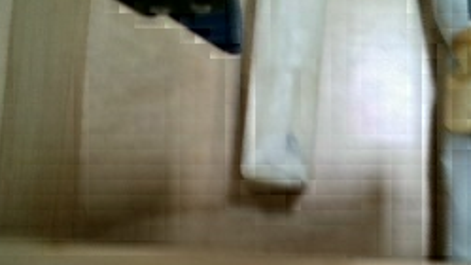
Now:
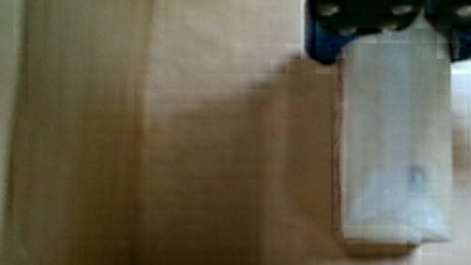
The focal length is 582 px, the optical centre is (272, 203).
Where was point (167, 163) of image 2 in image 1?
[101, 133]
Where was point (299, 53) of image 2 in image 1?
[195, 55]
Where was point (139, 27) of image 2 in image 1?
[78, 36]
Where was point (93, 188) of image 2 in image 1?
[49, 145]
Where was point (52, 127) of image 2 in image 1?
[23, 100]
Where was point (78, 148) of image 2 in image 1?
[39, 116]
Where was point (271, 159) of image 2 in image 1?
[176, 129]
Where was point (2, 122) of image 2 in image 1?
out of view
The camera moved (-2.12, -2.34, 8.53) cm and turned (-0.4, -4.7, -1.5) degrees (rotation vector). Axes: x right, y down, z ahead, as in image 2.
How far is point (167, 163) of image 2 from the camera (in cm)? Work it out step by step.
In image 1: (101, 133)
Lens distortion: small
Corrected for the turn = (101, 133) rotated by (0.4, 4.7, 1.5) degrees = (154, 127)
Disparity in y = 127 - 163 = -36 px
Pixels from centre = 127 - 203 = -76 px
Depth = (focal length * move down - pixels from centre * move ahead) / disparity = (582 * (-2.34) - (-76) * 8.53) / (-36) = (-1361.88 - (-648.28)) / (-36) = -713.6 / (-36) = 19.8 cm
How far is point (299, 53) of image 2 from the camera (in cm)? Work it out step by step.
In image 1: (195, 55)
Lens distortion: small
Corrected for the turn = (195, 55) rotated by (0.4, 4.7, 1.5) degrees = (247, 50)
Disparity in x = 247 - 299 = -52 px
Pixels from centre = 247 - 272 = -25 px
Depth = (focal length * move right - pixels from centre * move ahead) / disparity = (582 * (-2.12) - (-25) * 8.53) / (-52) = (-1233.84 - (-213.25)) / (-52) = -1020.59 / (-52) = 19.6 cm
